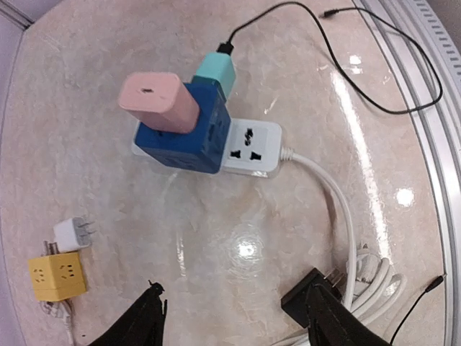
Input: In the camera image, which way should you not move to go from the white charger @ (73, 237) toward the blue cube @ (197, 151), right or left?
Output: Left.
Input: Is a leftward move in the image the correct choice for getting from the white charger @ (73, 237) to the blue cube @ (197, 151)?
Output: No.
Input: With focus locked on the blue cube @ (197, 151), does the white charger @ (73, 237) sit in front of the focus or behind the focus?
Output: Behind the focus.
